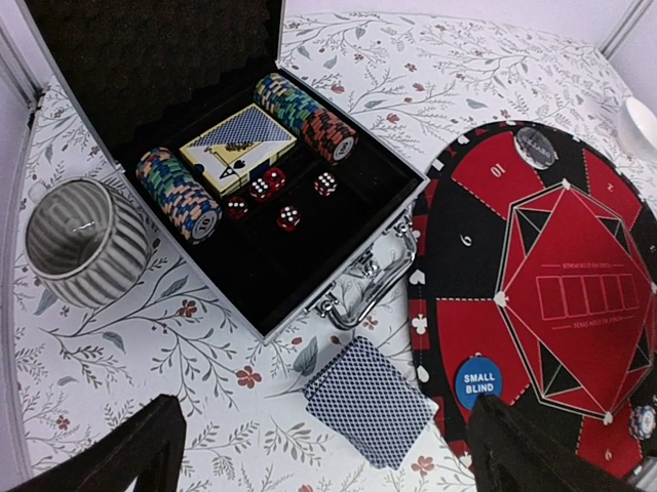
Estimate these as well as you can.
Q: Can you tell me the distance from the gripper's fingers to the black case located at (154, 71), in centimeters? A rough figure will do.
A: Roughly 28 cm.
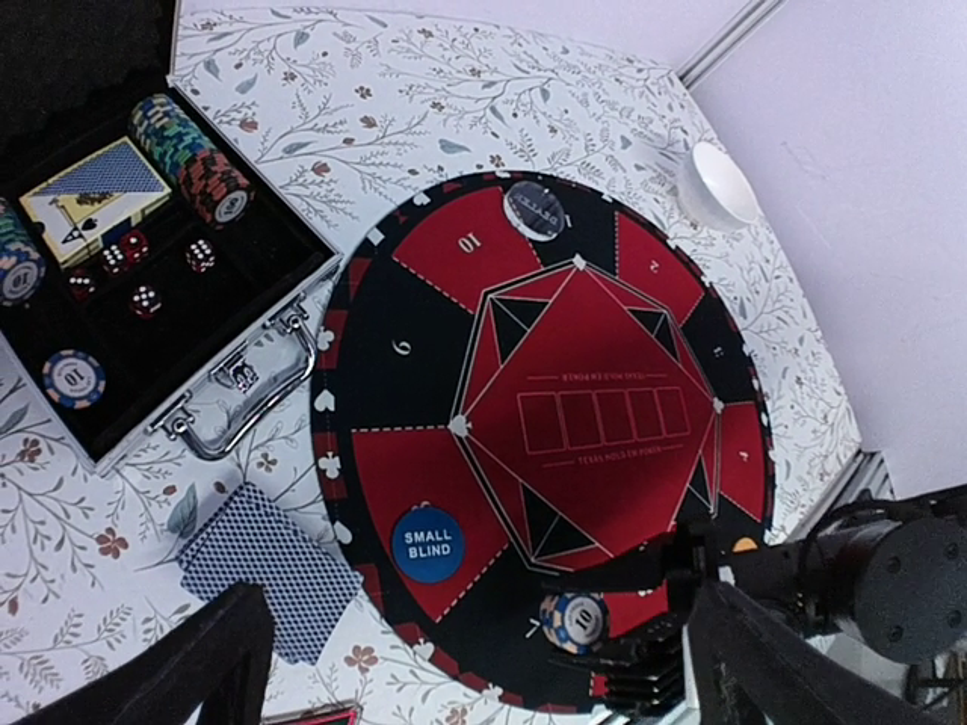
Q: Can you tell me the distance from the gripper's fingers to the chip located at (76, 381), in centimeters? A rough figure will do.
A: Roughly 27 cm.
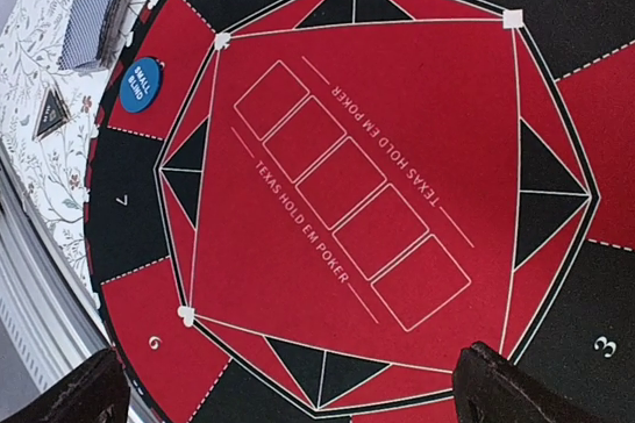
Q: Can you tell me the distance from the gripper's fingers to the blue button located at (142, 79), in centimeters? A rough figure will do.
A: Roughly 28 cm.
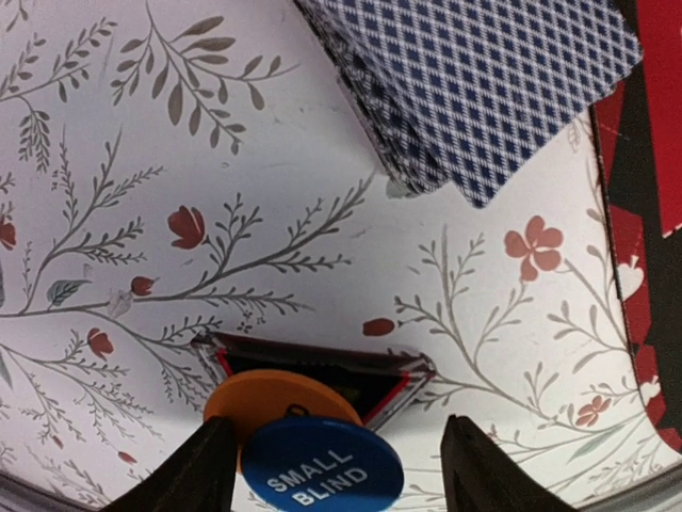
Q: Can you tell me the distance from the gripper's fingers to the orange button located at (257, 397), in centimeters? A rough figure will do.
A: Roughly 3 cm.
